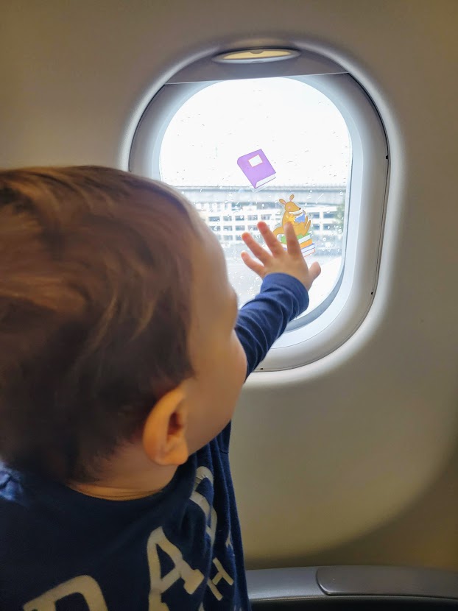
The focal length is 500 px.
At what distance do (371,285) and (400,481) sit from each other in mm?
383

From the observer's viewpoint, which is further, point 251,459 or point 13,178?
point 251,459

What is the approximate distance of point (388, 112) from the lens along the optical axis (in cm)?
74

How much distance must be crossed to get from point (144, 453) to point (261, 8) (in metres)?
0.60

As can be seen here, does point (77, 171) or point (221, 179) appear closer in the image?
point (77, 171)

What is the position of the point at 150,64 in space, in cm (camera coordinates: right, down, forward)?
(-11, -34, 72)

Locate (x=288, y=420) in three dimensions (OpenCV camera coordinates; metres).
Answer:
(0.11, 0.21, 0.92)

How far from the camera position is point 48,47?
0.71 m

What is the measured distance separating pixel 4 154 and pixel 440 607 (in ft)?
3.33

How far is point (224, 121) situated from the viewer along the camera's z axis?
858 millimetres

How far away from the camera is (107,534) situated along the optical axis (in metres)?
0.51

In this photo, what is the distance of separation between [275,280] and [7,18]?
0.52 meters

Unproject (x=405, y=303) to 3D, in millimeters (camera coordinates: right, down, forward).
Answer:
(290, -3, 830)

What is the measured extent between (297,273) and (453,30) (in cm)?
39

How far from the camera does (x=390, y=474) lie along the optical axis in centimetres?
94

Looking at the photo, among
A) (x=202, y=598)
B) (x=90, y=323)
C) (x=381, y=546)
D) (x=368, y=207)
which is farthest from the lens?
(x=381, y=546)

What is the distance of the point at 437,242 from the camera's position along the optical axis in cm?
79

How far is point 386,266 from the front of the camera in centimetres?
82

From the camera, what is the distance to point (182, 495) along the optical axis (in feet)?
1.88

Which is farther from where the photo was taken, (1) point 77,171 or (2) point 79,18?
(2) point 79,18

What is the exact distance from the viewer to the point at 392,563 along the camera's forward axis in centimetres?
102

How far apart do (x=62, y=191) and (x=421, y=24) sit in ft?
1.88

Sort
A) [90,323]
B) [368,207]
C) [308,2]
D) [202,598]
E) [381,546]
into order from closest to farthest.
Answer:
[90,323] → [202,598] → [308,2] → [368,207] → [381,546]
